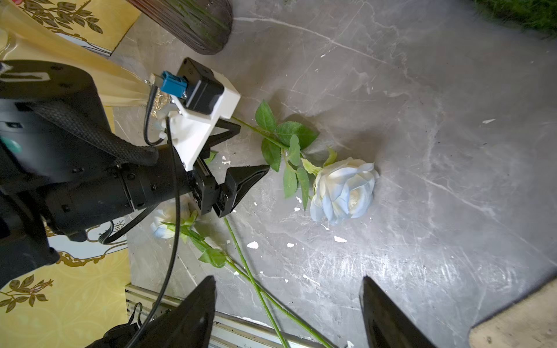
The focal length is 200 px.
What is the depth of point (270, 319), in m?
0.31
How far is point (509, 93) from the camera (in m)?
0.17
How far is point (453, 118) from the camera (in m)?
0.19
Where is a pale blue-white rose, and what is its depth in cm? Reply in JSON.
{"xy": [345, 181], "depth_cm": 19.3}
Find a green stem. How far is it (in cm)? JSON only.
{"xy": [250, 274], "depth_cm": 33.9}
